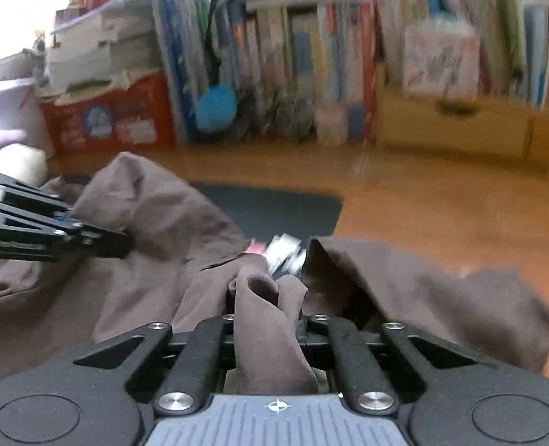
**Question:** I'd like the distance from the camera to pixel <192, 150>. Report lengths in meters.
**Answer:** Pixel <192, 150> sits about 0.564 meters away.

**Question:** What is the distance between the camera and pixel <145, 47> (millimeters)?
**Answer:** 512 millimeters.

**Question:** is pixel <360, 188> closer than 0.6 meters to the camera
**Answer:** Yes

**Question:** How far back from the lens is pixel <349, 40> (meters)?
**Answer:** It's roughly 0.466 meters from the lens.

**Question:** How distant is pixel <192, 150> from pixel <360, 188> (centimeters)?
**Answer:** The distance is about 30.6 centimeters.

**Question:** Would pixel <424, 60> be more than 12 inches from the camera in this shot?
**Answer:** Yes

